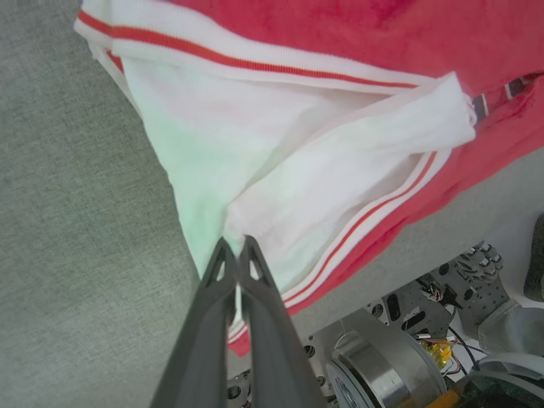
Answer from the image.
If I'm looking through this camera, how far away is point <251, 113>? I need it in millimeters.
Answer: 106 millimeters
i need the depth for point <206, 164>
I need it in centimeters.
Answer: 10.4 centimeters
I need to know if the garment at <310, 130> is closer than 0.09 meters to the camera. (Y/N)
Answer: N
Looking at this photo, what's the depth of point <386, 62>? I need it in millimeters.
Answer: 129 millimeters
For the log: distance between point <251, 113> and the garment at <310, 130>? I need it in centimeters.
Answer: 2.7 centimeters
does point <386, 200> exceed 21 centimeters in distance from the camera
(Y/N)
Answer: N
